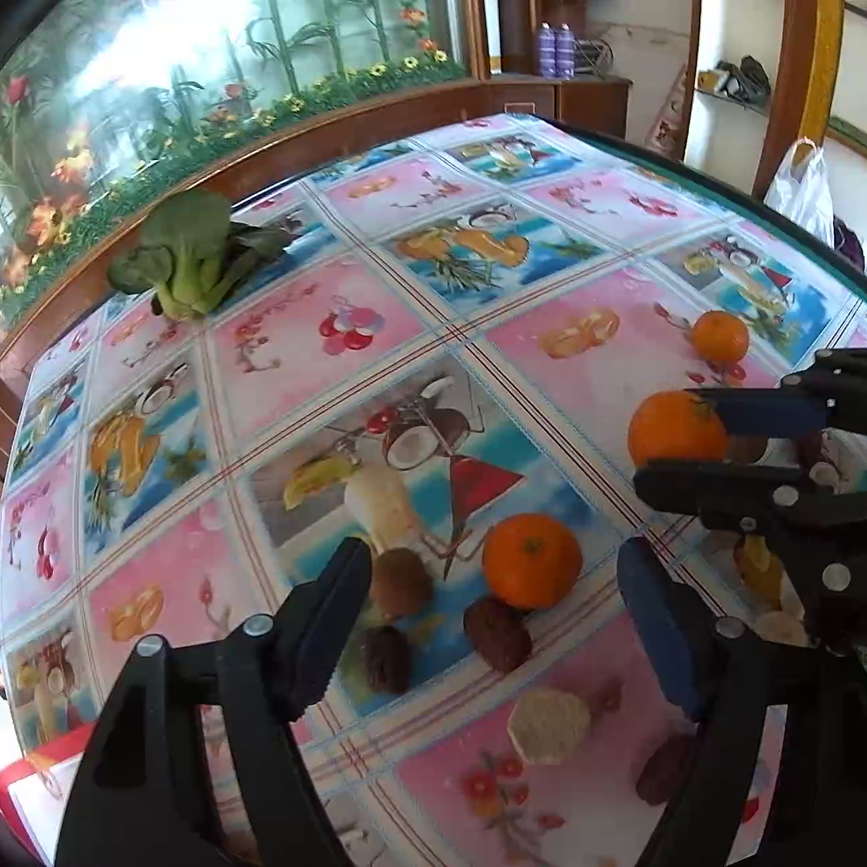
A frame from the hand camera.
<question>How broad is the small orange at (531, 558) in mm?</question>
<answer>33 millimetres</answer>
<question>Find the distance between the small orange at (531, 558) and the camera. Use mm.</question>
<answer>123 millimetres</answer>
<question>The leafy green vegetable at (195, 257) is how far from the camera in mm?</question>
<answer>227 millimetres</answer>
